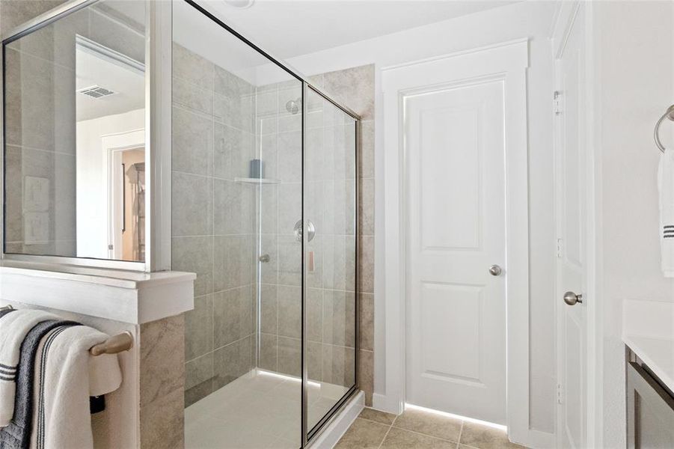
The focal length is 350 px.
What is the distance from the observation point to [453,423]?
2.09 m

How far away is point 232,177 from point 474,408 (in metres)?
1.91

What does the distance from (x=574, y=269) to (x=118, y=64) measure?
5.94 ft

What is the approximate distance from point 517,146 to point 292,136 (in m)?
1.21

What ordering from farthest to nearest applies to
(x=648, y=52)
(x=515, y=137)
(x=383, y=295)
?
(x=383, y=295) > (x=515, y=137) > (x=648, y=52)

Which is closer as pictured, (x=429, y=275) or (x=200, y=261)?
(x=200, y=261)

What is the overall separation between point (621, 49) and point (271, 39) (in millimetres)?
1891

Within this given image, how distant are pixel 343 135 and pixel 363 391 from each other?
164 centimetres

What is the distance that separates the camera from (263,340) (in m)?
1.47

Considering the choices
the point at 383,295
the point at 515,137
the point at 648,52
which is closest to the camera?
the point at 648,52

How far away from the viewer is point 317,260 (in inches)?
74.9

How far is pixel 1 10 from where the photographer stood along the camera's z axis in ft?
4.10

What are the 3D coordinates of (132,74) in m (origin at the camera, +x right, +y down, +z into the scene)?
(-0.58, -0.42, 1.00)

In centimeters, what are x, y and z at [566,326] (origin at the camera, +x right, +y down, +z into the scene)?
(107, 47, 164)

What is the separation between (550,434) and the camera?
1.86m

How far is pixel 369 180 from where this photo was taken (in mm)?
2301

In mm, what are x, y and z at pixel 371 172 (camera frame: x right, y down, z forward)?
(223, -337, 2297)

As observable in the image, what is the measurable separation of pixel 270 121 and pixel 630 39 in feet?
4.15

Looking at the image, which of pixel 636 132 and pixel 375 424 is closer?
pixel 636 132

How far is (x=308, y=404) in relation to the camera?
1766 millimetres

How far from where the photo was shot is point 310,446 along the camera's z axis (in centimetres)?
175

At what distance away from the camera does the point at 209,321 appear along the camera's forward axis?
3.97 ft

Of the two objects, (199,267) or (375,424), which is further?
(375,424)
